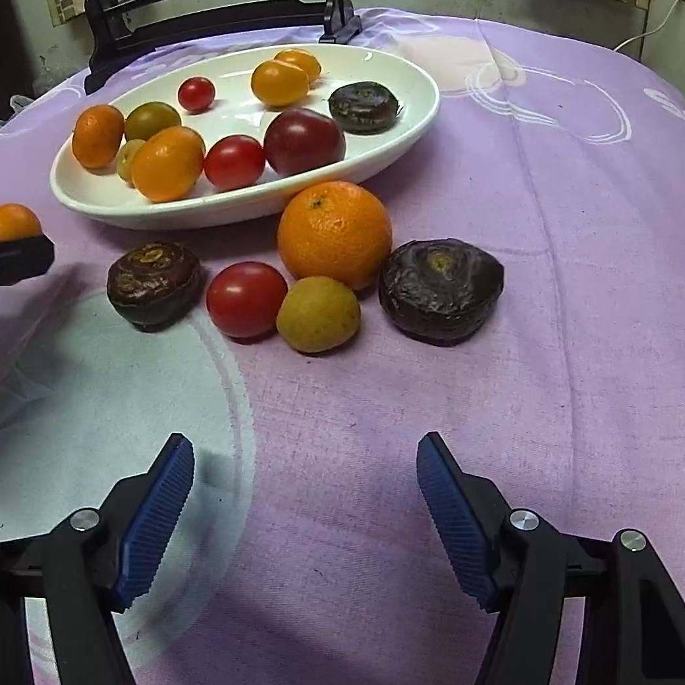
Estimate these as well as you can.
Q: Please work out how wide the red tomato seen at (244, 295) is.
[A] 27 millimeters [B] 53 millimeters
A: A
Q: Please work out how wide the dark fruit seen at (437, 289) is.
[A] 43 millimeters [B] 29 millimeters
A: A
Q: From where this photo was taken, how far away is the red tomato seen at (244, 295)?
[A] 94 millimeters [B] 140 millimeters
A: B
